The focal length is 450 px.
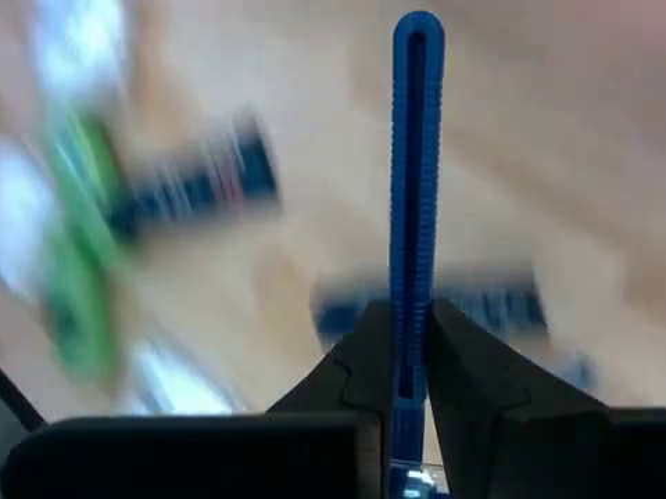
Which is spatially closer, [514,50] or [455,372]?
[455,372]

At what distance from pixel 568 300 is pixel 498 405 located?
0.15 meters

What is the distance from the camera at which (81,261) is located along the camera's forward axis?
0.30 metres

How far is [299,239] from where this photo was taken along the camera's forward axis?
249 mm

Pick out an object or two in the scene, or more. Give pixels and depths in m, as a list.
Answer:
- blue razor (415, 165): 0.094 m

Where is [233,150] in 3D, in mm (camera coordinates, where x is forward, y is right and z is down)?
(264, -56, -57)

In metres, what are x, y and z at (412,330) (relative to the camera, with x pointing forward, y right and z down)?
(0.102, 0.018, 0.018)

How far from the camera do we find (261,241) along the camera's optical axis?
0.26 m

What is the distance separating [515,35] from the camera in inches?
7.45

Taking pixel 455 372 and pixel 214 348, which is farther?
pixel 214 348

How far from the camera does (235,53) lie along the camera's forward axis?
26.2cm

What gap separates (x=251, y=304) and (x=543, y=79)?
0.622 feet

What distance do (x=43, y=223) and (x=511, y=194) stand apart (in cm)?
31.1

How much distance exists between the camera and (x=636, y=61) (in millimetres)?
168

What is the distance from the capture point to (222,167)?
269 mm

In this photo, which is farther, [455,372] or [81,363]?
[81,363]

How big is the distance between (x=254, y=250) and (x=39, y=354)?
0.728 ft

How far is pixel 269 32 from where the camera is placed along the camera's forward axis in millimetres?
250
